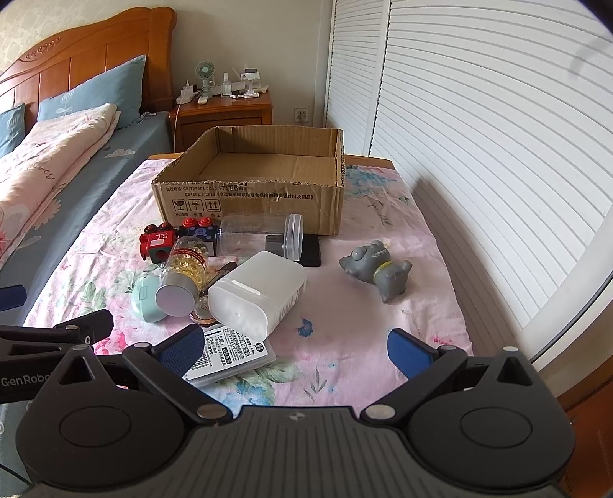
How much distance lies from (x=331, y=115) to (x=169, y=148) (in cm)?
86.7

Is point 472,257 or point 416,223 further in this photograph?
point 472,257

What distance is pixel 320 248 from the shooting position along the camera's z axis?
0.363 meters

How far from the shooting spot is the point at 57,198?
625mm

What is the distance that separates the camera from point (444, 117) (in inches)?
18.93

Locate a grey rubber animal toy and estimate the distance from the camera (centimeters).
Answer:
(377, 270), 30.0 centimeters

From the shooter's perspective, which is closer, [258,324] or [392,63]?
[258,324]

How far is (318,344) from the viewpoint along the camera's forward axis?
0.268 metres

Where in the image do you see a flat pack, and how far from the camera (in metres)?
(230,356), 0.243 metres

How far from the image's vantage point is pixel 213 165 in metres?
0.505

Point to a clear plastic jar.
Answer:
(261, 234)

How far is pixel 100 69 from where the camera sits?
962mm

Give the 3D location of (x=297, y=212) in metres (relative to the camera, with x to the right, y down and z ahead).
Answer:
(0.001, -0.062, 0.349)

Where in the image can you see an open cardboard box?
(249, 199)

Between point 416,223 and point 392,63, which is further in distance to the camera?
point 392,63

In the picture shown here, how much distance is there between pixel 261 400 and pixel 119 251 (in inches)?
11.57

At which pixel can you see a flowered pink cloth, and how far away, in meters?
(383, 307), 0.299 meters

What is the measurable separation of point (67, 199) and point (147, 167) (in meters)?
0.355

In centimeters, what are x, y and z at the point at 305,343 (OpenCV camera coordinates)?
(0.8, 7.7, 26.8)

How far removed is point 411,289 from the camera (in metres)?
0.311

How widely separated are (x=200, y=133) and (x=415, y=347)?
1.330m

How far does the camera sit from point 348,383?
237 millimetres
